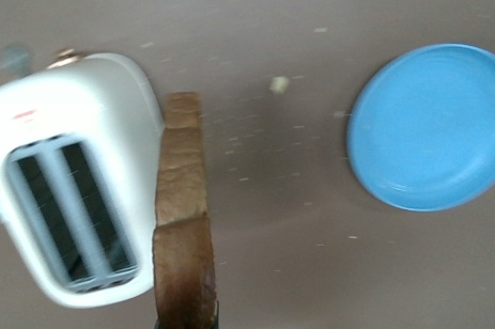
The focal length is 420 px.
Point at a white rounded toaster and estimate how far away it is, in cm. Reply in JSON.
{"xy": [65, 137], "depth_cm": 34.2}
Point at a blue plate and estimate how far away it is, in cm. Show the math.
Location: (438, 124)
Opposite edges: (437, 45), (437, 209)
Span in the image = 209 - 45 = 164 px
True span: about 19.8 cm
Depth = focal length * true span / span in the image = 420 * 19.8 / 164 = 50.7 cm
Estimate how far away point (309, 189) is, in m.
0.53
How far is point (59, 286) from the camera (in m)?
0.39
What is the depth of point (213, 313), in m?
0.14
